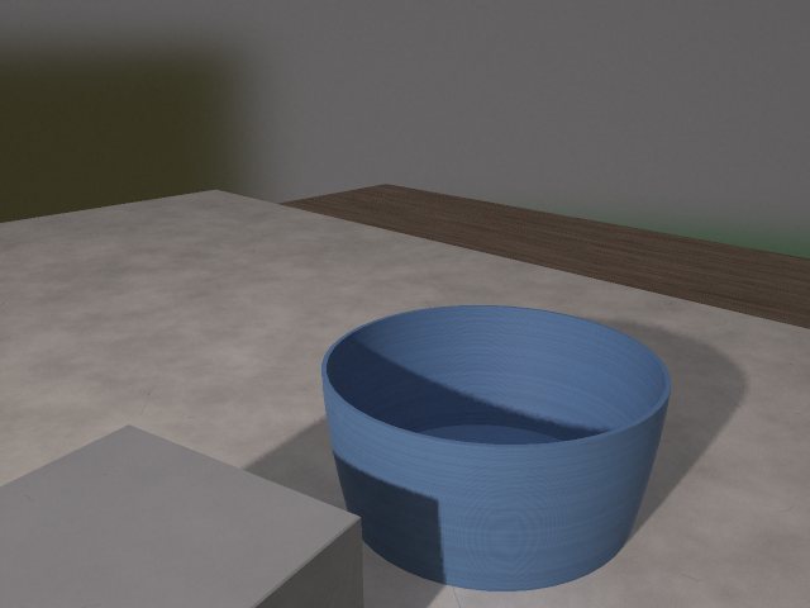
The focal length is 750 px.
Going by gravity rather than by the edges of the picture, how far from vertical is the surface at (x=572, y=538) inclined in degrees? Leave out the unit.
9
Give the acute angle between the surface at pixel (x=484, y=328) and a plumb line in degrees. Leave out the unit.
4
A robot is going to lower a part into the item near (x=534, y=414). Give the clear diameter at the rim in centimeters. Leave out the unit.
19.8
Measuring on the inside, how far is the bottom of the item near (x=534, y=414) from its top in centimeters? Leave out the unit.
9.0
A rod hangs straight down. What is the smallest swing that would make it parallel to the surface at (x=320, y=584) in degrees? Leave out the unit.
0
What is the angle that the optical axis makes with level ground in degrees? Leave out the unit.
19
